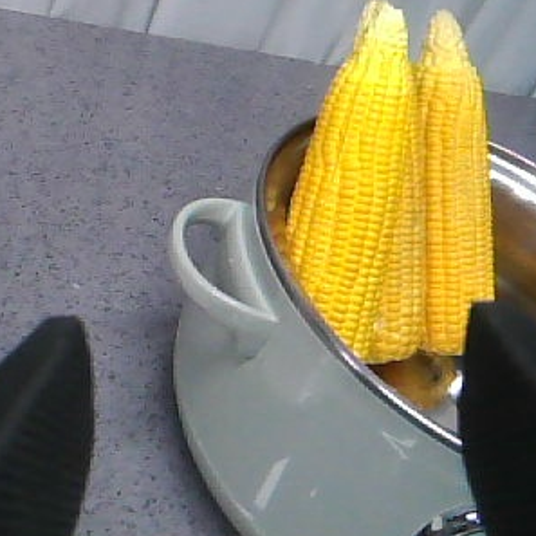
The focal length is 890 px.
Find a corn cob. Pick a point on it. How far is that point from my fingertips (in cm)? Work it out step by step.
Where the fingertips would meet: at (278, 368), depth ~ 12.0 cm
Corn cob: at (345, 199), depth ~ 39.7 cm
Ahead = object depth - fingertip depth = 39.7 - 12.0 = 27.7 cm
Right of the fingertips ~ 3.1 cm
Down from the fingertips ~ -0.6 cm
Total distance = sqrt(ahead**2 + right**2 + down**2) = sqrt(27.7**2 + 3.1**2 + (-0.6)**2) = 27.9 cm
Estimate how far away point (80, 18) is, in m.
0.718
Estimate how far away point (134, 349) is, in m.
0.471
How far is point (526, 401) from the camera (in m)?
0.096
